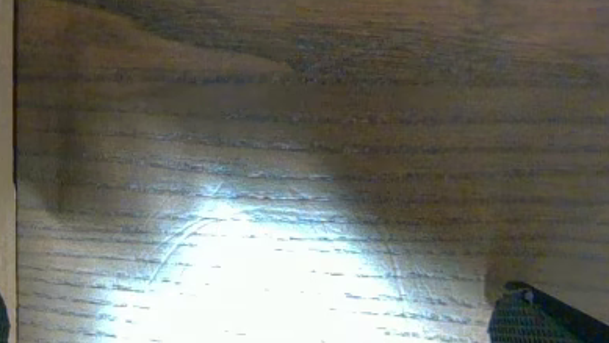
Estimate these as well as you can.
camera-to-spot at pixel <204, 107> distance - 4.2 inches
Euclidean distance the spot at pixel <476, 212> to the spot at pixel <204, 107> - 2.3 inches
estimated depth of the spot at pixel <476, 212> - 4.2 inches
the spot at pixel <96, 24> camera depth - 4.0 inches
